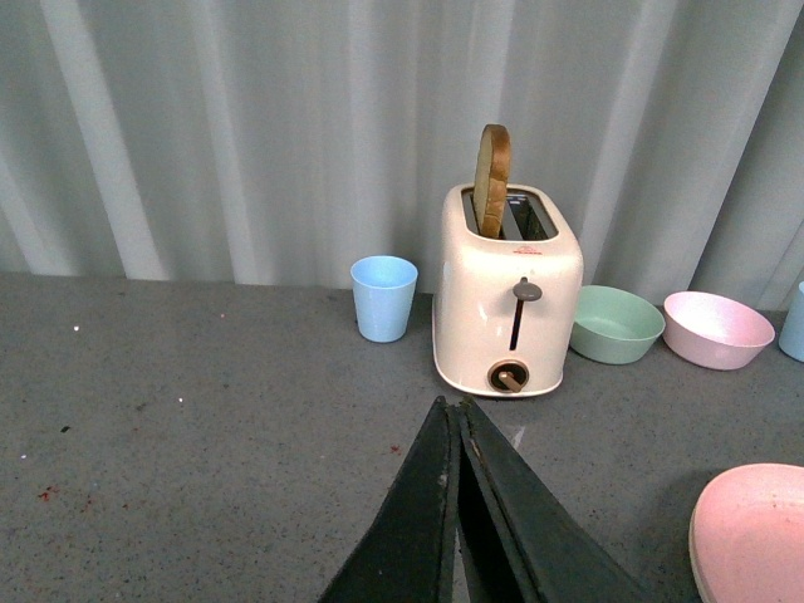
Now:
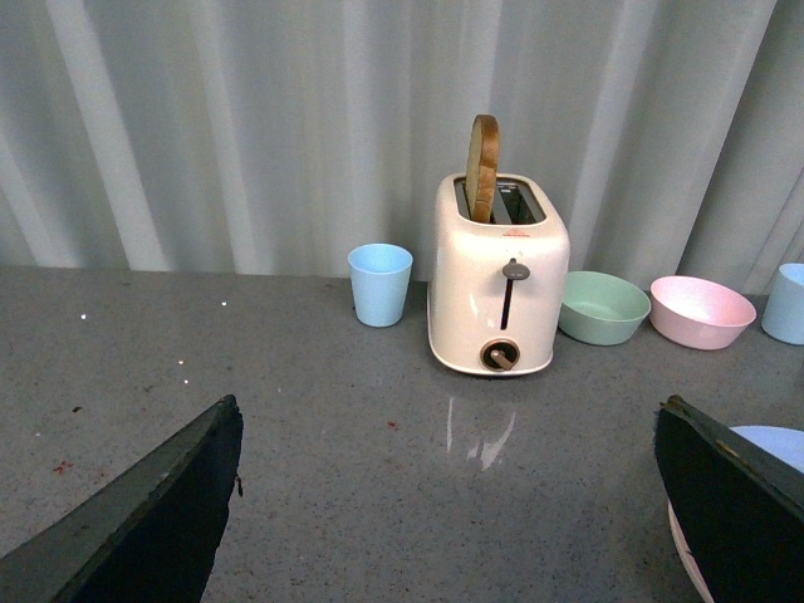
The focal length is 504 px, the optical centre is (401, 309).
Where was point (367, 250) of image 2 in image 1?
[370, 263]
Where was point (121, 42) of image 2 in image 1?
[117, 44]
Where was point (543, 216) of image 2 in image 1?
[555, 231]
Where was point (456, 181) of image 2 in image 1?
[464, 192]
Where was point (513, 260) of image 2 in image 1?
[524, 279]
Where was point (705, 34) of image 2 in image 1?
[726, 42]
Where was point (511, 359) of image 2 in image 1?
[520, 381]
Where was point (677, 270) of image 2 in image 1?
[690, 284]
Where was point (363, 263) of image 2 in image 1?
[366, 277]
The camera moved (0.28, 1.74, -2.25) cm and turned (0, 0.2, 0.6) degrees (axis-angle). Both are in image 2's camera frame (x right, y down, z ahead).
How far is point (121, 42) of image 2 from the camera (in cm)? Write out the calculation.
Match in image 1: (117, 44)
Lens distortion: small
With the camera's turn undone = (117, 44) rotated by (0, -0.2, -0.6) degrees = (112, 46)
Disparity in x = 112 - 121 = -9 px, too small to triangulate
Estimated depth: about 57.2 cm
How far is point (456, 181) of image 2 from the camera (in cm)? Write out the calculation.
Match in image 1: (464, 192)
Lens distortion: small
With the camera's turn undone = (464, 192) rotated by (0, -0.2, -0.6) degrees = (461, 191)
Disparity in y = 191 - 181 = 10 px
Pixels from centre = 191 - 309 = -118 px
Depth = (focal length * move down - pixels from centre * move ahead) / disparity = (504 * 1.74 - (-118) * (-2.25)) / 10 = (876.96 - 265.5) / 10 = 611.46 / 10 = 61.1 cm
